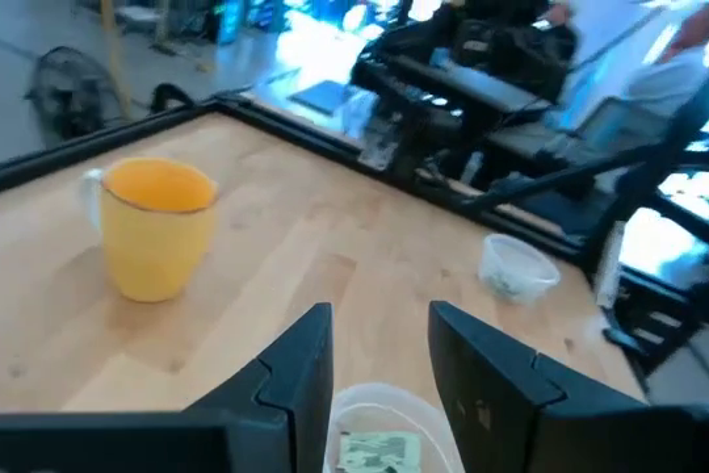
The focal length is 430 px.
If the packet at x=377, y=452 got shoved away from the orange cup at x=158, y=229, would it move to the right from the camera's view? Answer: yes
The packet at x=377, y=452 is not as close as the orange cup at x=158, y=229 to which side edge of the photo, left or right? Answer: left
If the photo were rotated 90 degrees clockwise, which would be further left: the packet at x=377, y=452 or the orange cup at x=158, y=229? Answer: the packet
